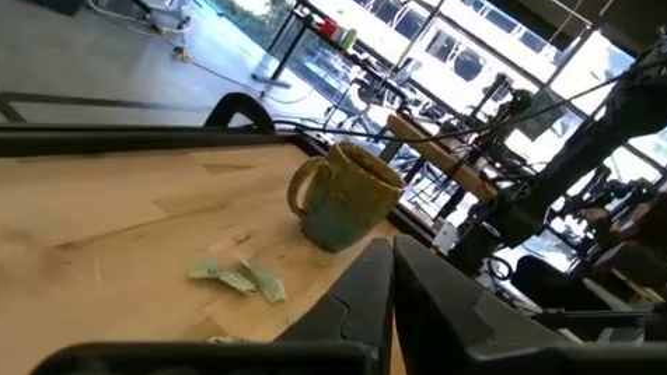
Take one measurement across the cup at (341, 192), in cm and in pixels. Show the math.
Physical span ≈ 12.9 cm
Endpoints: (302, 232), (375, 159)
Span in pixels = √((375 − 302)² + (232 − 159)²) = 103 px
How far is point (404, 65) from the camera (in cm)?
437.5
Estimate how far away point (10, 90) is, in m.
2.083
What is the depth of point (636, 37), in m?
4.088
